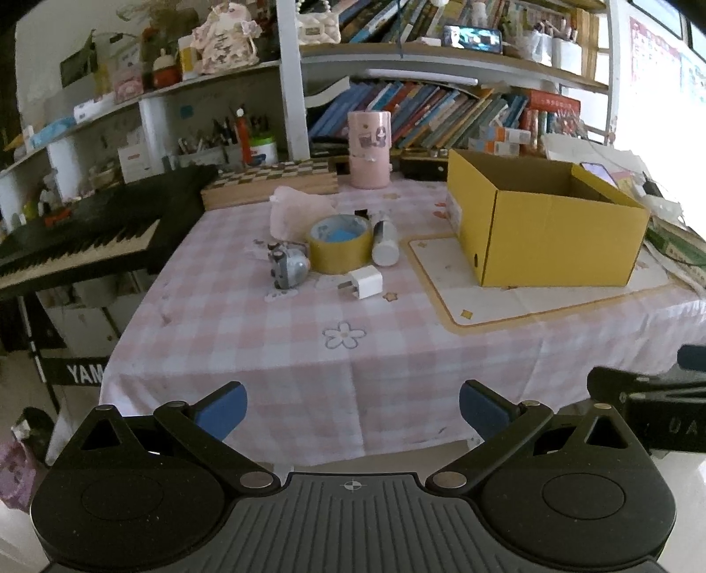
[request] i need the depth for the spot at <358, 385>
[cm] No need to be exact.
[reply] 31 cm.
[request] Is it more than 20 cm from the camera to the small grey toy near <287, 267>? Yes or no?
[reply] Yes.
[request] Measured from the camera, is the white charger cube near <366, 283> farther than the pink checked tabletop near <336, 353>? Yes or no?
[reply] Yes.
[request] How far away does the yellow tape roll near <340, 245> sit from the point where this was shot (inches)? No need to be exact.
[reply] 15 in.
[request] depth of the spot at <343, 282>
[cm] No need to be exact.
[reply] 38 cm.
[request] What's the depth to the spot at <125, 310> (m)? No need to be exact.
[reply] 0.99 m.
